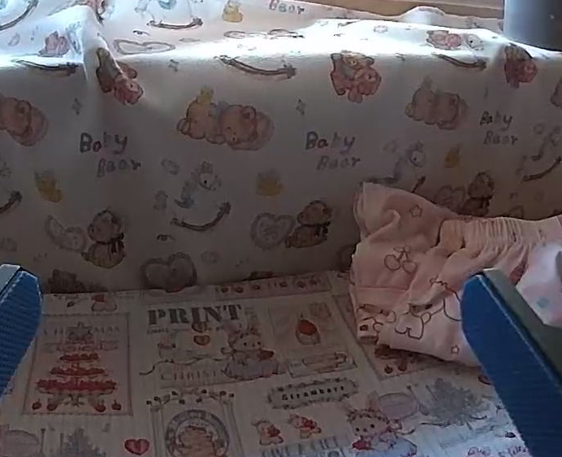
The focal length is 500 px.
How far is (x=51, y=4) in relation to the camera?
242 millimetres

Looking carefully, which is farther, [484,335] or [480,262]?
[480,262]

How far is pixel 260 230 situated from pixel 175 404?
0.114 meters

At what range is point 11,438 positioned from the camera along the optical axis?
0.566ft

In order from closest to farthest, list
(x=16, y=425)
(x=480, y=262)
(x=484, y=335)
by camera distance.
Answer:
1. (x=484, y=335)
2. (x=16, y=425)
3. (x=480, y=262)

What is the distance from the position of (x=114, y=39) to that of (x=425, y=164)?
0.635 ft

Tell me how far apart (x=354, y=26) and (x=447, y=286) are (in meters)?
0.172

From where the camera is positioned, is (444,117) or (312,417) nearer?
(312,417)

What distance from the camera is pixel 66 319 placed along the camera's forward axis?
0.813ft

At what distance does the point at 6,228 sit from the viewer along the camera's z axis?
24.4 centimetres

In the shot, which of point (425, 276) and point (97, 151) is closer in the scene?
point (97, 151)

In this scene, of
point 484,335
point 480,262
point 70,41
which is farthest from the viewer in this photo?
point 480,262

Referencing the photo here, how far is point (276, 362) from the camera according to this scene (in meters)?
0.234

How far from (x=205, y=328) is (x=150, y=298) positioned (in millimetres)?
40

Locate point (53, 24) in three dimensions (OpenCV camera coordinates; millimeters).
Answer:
(-122, -104, 229)

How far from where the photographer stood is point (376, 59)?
0.259 m

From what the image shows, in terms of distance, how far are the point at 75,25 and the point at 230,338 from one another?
7.09 inches

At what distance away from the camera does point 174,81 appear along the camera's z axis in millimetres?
229

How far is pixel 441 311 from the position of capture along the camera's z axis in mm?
253

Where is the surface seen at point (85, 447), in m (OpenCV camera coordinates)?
(-0.075, 0.092, 0.177)

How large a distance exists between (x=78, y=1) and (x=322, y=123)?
0.506 feet

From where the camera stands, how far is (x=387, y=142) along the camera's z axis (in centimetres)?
27.9

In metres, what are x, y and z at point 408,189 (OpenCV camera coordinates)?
(0.079, -0.022, 0.300)
